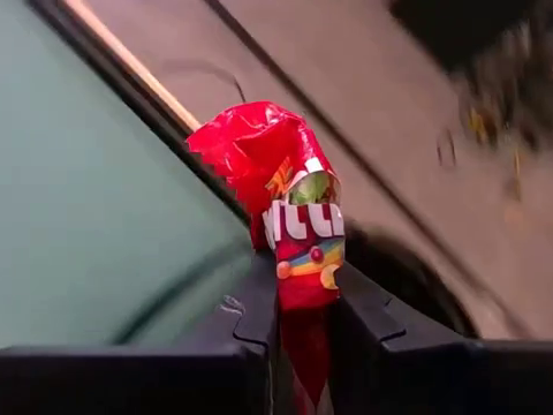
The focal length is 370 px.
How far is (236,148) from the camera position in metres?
0.100

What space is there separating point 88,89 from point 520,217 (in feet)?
8.264

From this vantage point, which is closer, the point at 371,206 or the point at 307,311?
the point at 307,311

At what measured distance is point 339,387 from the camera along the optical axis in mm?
83

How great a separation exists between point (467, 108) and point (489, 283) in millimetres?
1127

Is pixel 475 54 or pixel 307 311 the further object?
pixel 475 54

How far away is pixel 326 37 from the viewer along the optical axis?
2036 millimetres

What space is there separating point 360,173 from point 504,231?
0.972 m

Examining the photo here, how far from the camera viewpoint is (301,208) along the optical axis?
8.7 cm

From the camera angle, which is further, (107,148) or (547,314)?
(547,314)

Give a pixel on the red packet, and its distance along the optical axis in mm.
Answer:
(281,197), 95 mm

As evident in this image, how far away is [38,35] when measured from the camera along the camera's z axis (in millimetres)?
304

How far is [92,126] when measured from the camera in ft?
0.981

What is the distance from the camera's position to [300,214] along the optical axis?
0.284 ft

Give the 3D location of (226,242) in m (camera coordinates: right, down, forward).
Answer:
(-0.043, 0.030, 0.318)

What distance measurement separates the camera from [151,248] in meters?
0.288

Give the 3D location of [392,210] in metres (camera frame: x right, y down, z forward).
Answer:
(0.560, 0.014, 1.837)

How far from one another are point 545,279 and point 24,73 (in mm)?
2574
